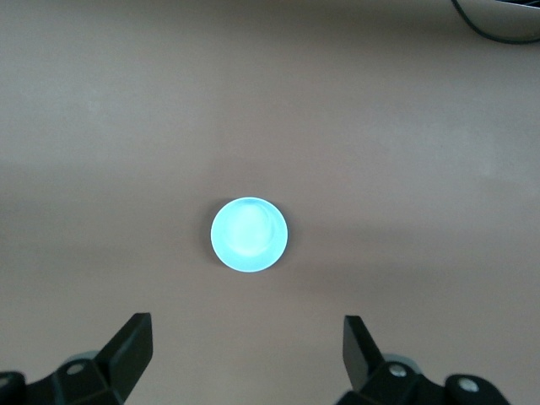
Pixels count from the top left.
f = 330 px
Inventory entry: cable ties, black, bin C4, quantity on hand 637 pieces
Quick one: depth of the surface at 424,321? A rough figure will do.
24 inches

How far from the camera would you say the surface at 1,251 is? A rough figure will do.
21 inches

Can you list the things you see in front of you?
Round bright object, gripper fingers, dark cable, plain surface

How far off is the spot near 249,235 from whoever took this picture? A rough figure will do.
22 inches

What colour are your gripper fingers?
Black

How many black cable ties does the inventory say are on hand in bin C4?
637 pieces

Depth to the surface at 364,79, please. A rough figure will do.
21 inches

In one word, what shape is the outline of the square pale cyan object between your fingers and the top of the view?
Round

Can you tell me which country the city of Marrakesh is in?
Marrakesh is in Morocco.

